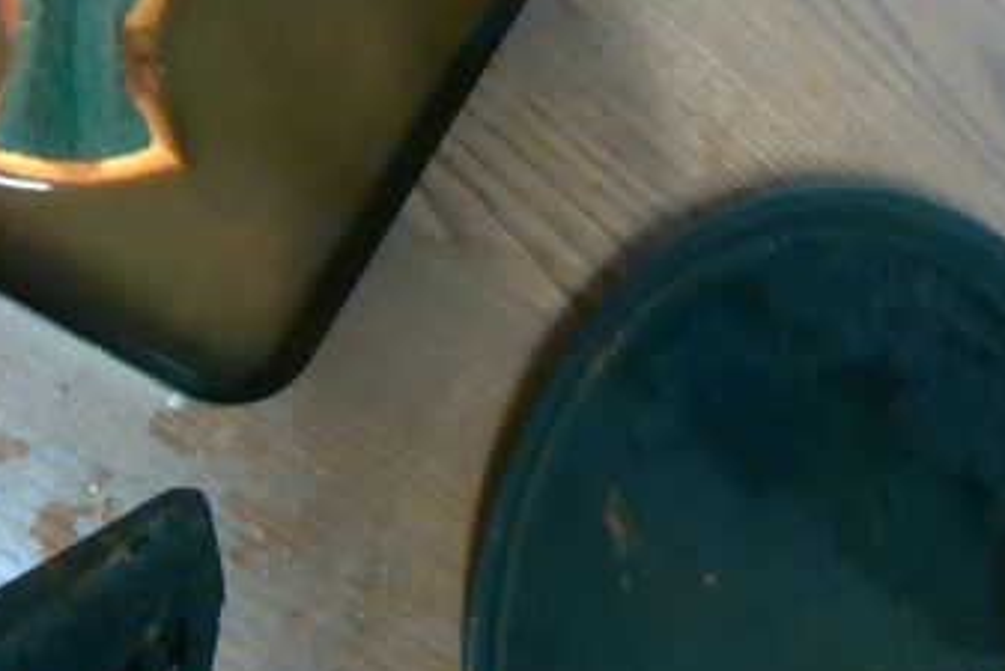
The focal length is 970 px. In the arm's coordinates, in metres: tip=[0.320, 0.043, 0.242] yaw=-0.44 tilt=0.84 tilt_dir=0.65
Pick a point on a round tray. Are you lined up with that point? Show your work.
Round tray: pixel (836, 383)
Going straight down, the gripper lands at: (253, 485)
Error right in the picture ≈ 0.233 m
Error up in the picture ≈ 0.042 m
Picture right, in the arm's axes = (cos(yaw), sin(yaw)) = (cos(-0.44), sin(-0.44)) = (0.905, -0.426)
Picture up, in the arm's axes = (-sin(yaw), cos(yaw)) = (0.426, 0.905)
Move = error right × picture right + error up × picture up = 0.233 × (0.905, -0.426) + 0.042 × (0.426, 0.905) = (0.229, -0.061) m
New position = tip + move = (0.320, 0.043) + (0.229, -0.061) = (0.549, -0.018) m
Distance to move = √(0.229² + (-0.061)²) = 0.237 m
Lined up (within 0.02 m)? 0.237 ≥ 0.02, so no
